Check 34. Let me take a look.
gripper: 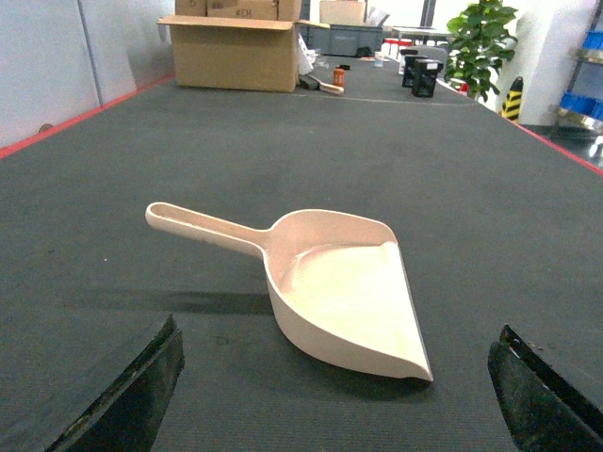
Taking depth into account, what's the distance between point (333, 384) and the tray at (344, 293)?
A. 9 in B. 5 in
B.
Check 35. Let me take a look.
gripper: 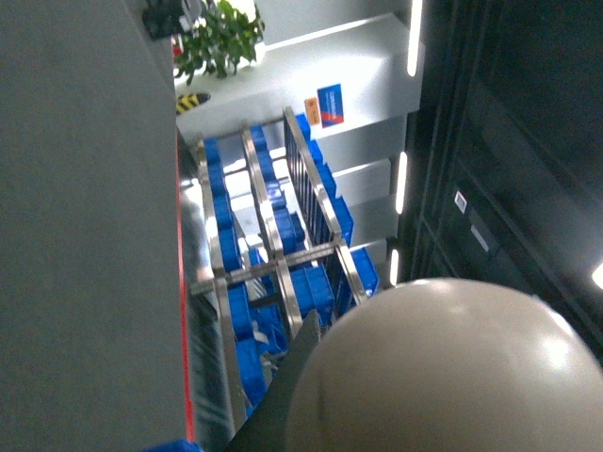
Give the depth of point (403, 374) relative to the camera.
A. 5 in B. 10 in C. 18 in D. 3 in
D.
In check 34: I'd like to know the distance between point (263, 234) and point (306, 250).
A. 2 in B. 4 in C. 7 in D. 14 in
B.
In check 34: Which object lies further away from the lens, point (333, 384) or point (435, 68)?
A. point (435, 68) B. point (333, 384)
A.
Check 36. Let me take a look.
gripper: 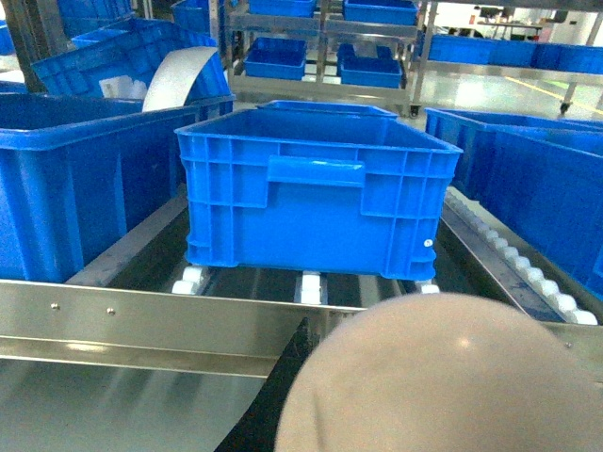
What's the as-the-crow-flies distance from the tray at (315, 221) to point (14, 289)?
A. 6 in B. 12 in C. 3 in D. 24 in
B.
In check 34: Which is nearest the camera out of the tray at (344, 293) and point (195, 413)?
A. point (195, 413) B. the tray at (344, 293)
A.
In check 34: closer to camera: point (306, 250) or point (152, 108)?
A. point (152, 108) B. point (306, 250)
B.
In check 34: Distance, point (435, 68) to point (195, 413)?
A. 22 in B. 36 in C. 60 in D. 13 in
C.
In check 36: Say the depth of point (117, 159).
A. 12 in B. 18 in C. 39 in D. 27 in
B.
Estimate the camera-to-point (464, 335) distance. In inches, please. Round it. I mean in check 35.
3 in
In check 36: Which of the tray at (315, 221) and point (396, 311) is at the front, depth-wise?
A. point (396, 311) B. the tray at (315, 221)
A.
